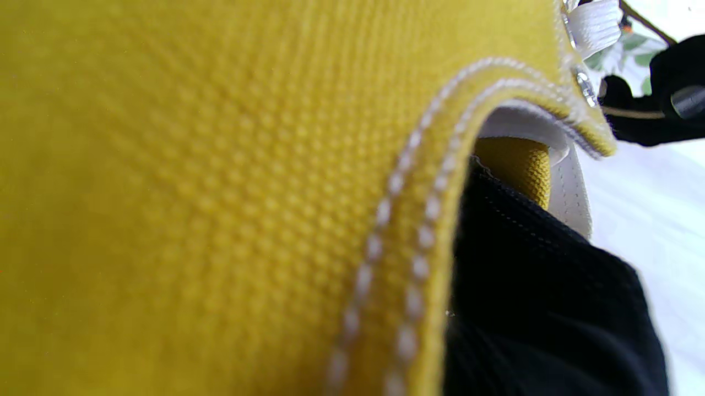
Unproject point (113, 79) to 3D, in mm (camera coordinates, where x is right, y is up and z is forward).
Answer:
(-31, 16, 40)

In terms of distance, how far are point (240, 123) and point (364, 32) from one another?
3.0 centimetres

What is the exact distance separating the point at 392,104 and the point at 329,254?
32 millimetres

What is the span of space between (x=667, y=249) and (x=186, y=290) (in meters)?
0.695

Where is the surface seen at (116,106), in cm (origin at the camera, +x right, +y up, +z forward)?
(-3.0, 1.2, 4.0)

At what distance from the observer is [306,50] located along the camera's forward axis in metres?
0.050

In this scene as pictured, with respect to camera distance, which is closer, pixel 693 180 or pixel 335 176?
pixel 335 176

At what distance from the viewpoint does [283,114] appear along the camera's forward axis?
0.048 meters

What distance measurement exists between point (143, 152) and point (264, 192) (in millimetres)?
16

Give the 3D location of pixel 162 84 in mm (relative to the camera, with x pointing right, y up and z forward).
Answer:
(-25, 16, 41)

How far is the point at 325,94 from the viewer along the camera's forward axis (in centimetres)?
5.2

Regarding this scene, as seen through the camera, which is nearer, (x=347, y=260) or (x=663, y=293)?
(x=347, y=260)

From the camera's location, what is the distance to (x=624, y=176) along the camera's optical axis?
1.727ft

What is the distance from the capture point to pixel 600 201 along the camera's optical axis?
1.633ft

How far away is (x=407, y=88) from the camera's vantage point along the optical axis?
0.198 feet

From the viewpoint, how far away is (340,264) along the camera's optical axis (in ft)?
0.155

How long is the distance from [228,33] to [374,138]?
2.8 cm

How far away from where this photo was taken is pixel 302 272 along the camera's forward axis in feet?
0.147

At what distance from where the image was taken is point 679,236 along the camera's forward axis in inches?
19.10

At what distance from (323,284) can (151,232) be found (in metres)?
0.024

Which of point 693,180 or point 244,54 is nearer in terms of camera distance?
point 244,54
